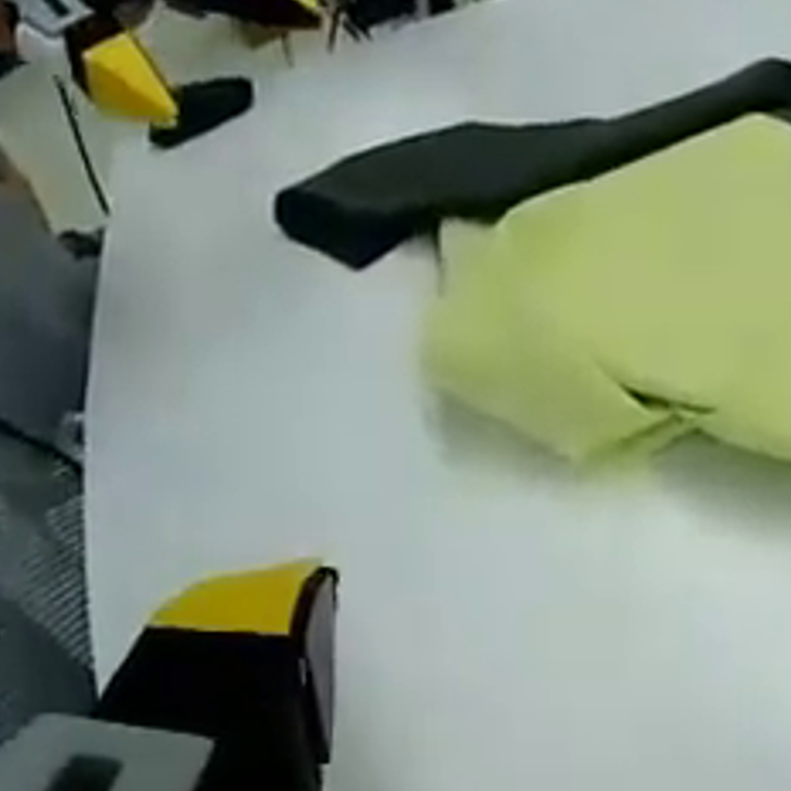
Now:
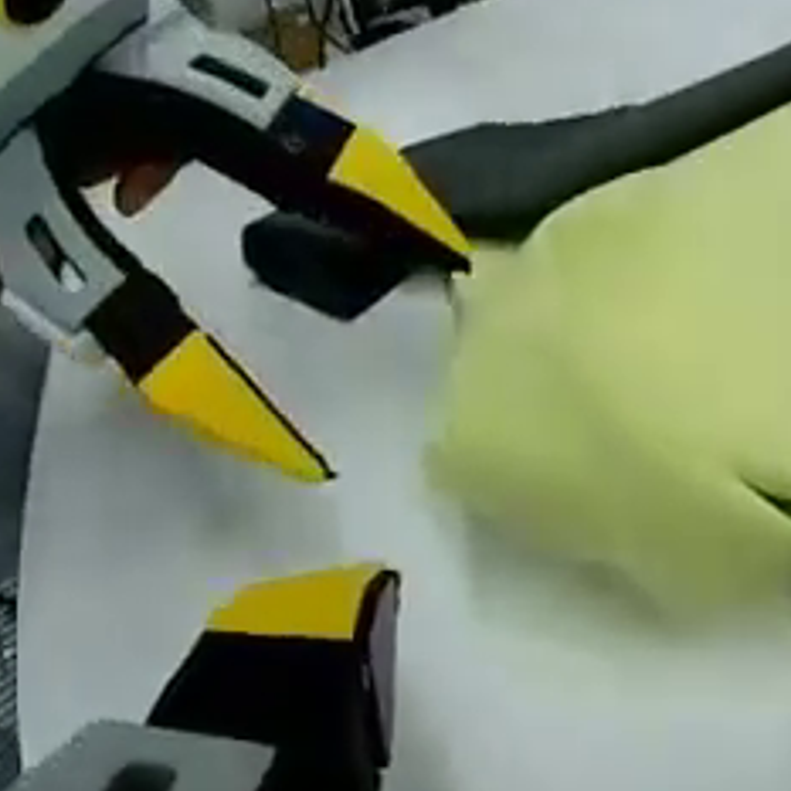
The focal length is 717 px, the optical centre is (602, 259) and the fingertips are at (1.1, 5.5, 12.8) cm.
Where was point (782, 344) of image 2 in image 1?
[651, 302]
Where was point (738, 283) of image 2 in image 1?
[632, 261]
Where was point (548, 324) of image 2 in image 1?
[503, 278]
